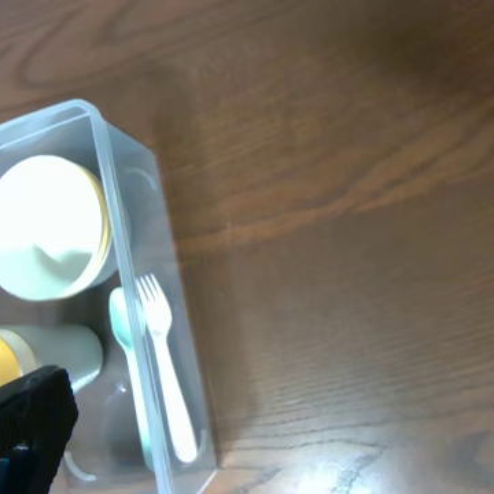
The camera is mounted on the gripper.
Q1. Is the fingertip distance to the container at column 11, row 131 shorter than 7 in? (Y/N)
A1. N

